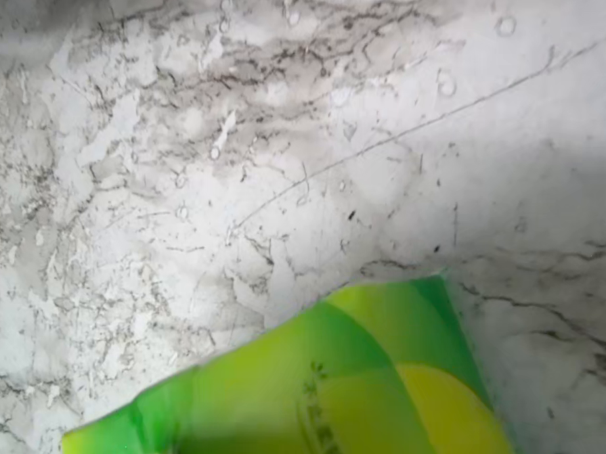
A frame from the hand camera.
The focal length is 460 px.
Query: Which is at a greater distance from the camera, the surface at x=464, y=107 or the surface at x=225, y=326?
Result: Given the surface at x=464, y=107 and the surface at x=225, y=326, the farther one from the lens is the surface at x=225, y=326.
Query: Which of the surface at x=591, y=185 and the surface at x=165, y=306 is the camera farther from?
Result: Looking at the surface at x=591, y=185 and the surface at x=165, y=306, the one further back is the surface at x=165, y=306.
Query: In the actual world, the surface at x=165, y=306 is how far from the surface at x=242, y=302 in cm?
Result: The actual distance between the surface at x=165, y=306 and the surface at x=242, y=302 is close to 4.1 cm.
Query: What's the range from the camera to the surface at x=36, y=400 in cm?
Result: The distance from the camera to the surface at x=36, y=400 is 24.1 cm.
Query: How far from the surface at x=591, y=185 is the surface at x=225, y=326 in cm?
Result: Straight-line distance, the surface at x=225, y=326 to the surface at x=591, y=185: 13.3 cm.
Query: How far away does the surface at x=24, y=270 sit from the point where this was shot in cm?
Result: From the lens, the surface at x=24, y=270 is about 25.4 cm away.
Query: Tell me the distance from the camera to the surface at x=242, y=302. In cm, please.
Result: The z-distance from the camera to the surface at x=242, y=302 is 17.5 cm.
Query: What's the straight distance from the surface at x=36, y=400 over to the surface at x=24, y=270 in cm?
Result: distance from the surface at x=36, y=400 to the surface at x=24, y=270 is roughly 6.2 cm
